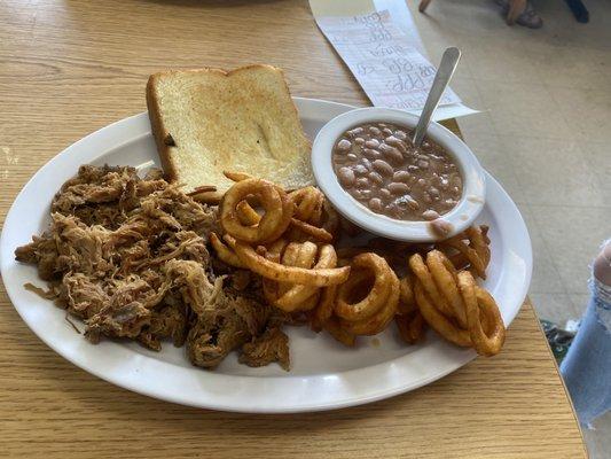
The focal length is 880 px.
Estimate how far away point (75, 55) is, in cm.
64.4
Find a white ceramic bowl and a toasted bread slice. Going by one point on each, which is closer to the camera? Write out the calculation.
White ceramic bowl: pixel (383, 222), depth: about 52.4 cm
Toasted bread slice: pixel (227, 126), depth: about 60.8 cm
Compare the depths: 52.4 < 60.8
Answer: white ceramic bowl
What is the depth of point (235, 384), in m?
0.47
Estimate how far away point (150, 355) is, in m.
0.48
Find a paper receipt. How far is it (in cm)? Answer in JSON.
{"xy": [383, 60], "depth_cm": 70.4}
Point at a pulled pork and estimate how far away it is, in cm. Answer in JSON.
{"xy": [150, 271], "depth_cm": 48.5}
